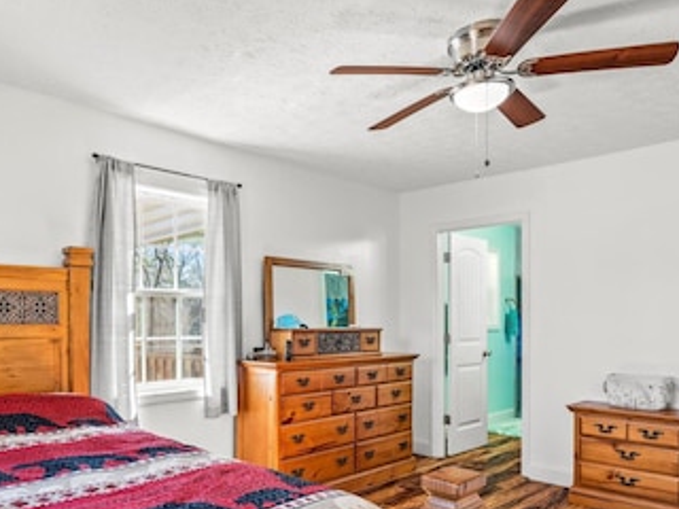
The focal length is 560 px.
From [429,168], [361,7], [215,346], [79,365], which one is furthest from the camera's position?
[429,168]

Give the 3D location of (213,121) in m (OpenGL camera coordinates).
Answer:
(-0.78, 0.77, -3.41)

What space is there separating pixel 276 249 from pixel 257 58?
182 cm

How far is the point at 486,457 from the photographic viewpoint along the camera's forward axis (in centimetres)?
516

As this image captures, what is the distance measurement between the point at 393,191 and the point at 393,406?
2039 mm

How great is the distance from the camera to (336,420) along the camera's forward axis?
388cm

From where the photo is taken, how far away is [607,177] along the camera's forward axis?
4524mm

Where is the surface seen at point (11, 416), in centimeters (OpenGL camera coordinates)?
(-133, -65, -203)

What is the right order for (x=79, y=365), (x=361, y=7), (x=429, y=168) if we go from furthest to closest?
(x=429, y=168)
(x=79, y=365)
(x=361, y=7)

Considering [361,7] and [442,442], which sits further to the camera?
[442,442]

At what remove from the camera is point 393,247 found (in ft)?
17.9

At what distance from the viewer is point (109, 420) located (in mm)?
2319

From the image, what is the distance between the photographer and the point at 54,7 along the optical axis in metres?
2.14

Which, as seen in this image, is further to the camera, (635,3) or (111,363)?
(111,363)

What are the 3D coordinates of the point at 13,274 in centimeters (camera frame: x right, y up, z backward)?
(-164, -10, -261)

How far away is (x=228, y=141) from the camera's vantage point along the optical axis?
149 inches

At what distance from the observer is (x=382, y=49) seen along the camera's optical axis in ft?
8.71

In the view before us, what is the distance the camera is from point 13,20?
221cm

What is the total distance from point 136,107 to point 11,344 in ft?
4.81

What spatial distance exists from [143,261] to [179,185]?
553 mm

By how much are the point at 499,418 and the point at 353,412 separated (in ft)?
11.1

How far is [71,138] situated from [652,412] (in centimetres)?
395

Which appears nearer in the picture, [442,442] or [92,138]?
[92,138]
